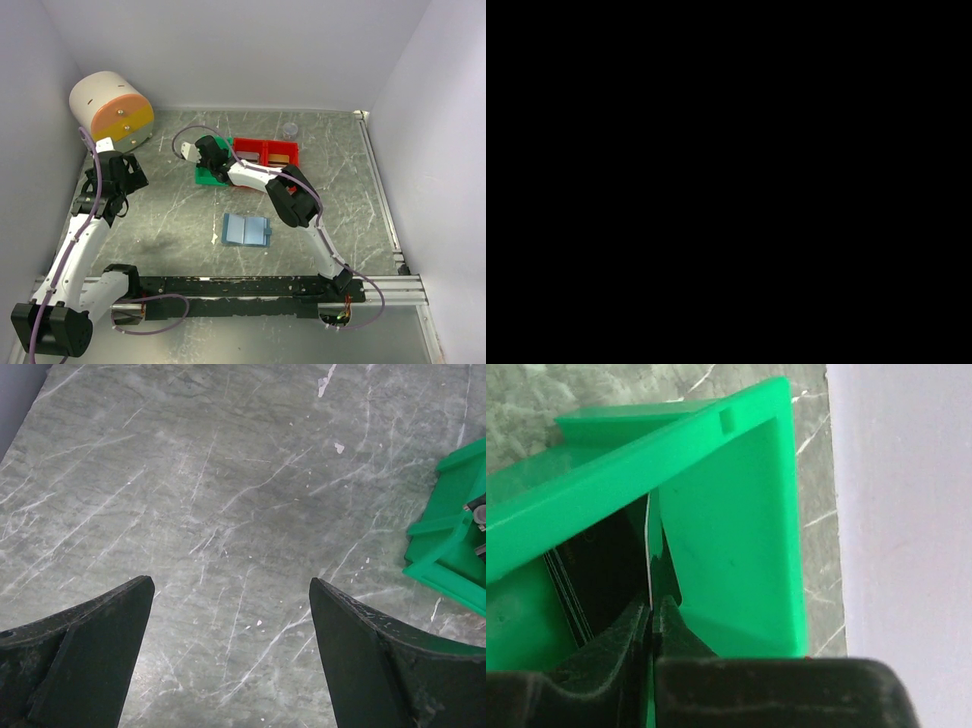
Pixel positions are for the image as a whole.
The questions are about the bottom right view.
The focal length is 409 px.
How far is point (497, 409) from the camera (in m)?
0.14
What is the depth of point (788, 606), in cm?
16.2
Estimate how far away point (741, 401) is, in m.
0.11
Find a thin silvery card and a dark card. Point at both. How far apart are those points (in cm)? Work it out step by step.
Thin silvery card: pixel (647, 533), depth ≈ 17.3 cm
Dark card: pixel (585, 580), depth ≈ 16.7 cm
Gap in the image plane ≈ 3.2 cm
Depth gap = 17.3 - 16.7 = 0.6 cm
Total distance = √(gap in the image plane² + depth gap²) = √(3.2² + 0.6²) = 3.3 cm
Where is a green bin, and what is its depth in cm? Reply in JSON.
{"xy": [736, 502], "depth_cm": 15.2}
